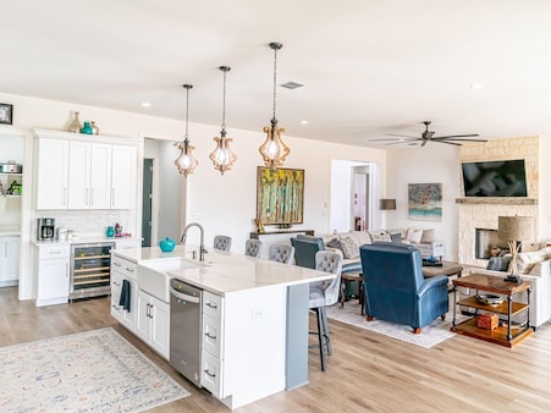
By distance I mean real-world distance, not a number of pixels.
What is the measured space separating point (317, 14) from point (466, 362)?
338 centimetres

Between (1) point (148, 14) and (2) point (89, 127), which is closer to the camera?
(1) point (148, 14)

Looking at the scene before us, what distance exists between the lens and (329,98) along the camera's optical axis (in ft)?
18.1

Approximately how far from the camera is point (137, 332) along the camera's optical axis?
431cm

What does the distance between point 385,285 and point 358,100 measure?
256cm

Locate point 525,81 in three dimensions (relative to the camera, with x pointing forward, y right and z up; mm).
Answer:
(4406, 2853, 1429)

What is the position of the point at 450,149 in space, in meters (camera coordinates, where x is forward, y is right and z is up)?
(9.51, 4.23, 1.37)

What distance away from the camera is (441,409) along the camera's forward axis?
2.93 metres

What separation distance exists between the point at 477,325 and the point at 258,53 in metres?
3.86

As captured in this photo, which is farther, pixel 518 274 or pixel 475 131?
pixel 475 131

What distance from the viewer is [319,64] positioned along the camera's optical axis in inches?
164

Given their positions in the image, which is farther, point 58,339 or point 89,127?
point 89,127

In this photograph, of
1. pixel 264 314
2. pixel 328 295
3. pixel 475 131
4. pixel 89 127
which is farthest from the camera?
pixel 475 131

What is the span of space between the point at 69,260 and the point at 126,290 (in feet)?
6.73

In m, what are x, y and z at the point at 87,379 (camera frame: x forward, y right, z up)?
(3.62, -1.57, -1.46)

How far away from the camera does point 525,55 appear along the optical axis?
3662 mm

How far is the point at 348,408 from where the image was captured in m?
2.99

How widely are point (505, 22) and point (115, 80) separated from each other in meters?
4.19

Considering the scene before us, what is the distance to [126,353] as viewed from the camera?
13.5 feet

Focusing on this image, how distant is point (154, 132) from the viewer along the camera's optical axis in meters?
7.19

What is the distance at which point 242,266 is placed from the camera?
4.00 m

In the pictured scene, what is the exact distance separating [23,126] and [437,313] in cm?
616

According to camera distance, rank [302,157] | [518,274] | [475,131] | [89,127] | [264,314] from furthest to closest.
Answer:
[302,157] → [475,131] → [89,127] → [518,274] → [264,314]
